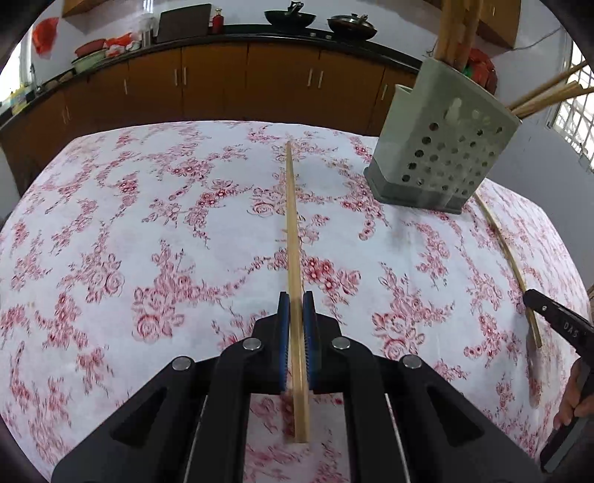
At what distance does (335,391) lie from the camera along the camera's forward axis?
0.221 ft

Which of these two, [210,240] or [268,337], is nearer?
[268,337]

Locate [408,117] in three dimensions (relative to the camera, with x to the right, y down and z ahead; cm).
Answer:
(9.0, -10.0, 14.9)

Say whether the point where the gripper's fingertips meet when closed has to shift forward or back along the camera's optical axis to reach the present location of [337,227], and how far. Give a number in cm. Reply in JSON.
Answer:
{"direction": "forward", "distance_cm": 4.7}

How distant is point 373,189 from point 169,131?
0.26m

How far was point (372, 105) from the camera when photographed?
3.750 ft

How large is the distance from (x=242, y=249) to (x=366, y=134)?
143.1 cm

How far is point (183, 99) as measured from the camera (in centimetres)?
103.5

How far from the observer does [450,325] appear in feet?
0.43

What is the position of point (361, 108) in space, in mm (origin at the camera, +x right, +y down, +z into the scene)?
(386, -792, 1164)

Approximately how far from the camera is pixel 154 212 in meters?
0.16

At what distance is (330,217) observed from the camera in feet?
0.60

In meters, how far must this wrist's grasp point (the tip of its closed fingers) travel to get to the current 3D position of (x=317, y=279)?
0.02

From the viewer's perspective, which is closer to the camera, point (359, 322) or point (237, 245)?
point (359, 322)

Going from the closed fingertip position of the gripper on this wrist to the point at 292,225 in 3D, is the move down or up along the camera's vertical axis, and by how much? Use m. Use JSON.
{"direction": "up", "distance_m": 0.046}

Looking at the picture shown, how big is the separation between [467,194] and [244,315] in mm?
261

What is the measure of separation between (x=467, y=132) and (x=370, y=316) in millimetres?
176

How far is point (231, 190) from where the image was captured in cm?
18.7

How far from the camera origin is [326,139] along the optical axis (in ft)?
0.90

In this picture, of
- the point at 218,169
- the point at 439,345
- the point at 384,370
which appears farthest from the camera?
the point at 218,169

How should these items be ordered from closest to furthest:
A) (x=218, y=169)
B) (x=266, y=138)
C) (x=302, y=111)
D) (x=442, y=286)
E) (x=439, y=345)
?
(x=439, y=345)
(x=442, y=286)
(x=218, y=169)
(x=266, y=138)
(x=302, y=111)

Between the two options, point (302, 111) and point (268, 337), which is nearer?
point (268, 337)

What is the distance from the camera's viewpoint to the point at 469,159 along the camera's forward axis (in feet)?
0.54

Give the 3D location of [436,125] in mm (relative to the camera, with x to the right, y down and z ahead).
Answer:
(112, -93, 141)

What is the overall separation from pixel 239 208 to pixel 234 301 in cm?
7.7

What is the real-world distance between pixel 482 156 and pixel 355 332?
0.21m

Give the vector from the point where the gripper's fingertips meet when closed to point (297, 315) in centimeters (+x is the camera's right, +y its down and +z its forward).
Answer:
(0.1, 0.5, -1.0)
